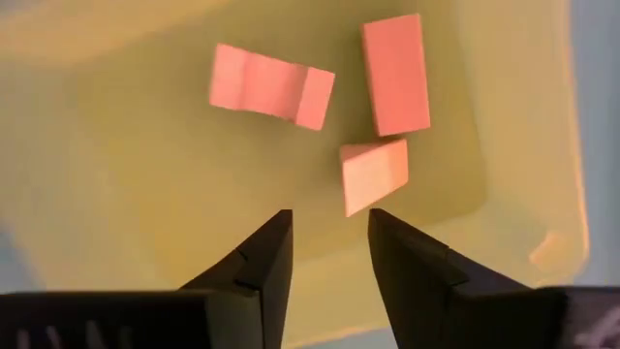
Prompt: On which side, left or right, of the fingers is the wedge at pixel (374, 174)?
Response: Right

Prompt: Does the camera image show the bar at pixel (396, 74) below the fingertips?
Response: Nope

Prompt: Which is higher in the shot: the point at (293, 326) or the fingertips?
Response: The fingertips

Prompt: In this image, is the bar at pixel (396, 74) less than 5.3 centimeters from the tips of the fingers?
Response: Nope

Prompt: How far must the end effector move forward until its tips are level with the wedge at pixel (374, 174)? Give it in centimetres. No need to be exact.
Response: 7 centimeters

